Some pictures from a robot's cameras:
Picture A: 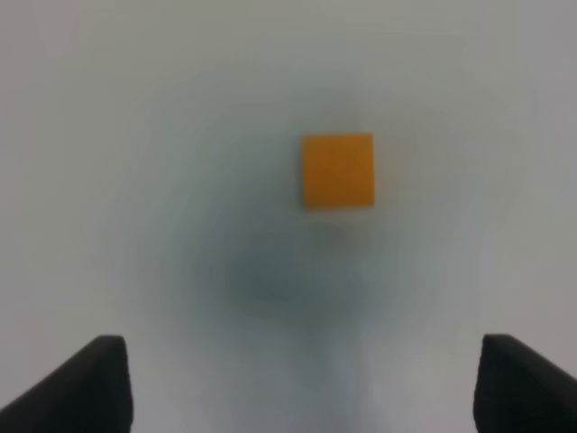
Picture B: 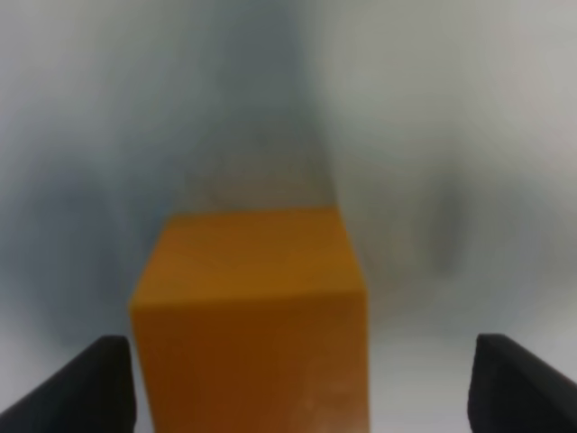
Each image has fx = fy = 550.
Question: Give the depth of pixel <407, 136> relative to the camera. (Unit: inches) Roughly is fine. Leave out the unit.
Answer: 6

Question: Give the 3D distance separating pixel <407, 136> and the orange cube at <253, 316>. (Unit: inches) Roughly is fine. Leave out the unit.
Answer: 3

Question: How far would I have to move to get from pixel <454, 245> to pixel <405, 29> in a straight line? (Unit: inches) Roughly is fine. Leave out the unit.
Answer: 2

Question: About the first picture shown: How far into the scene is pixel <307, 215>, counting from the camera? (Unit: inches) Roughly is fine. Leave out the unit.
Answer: 14

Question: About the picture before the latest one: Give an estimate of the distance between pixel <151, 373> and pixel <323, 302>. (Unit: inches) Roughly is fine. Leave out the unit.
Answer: 5

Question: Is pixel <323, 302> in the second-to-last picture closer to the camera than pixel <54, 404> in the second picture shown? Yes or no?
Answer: No.

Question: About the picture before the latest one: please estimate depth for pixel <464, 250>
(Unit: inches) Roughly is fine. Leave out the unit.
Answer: 14

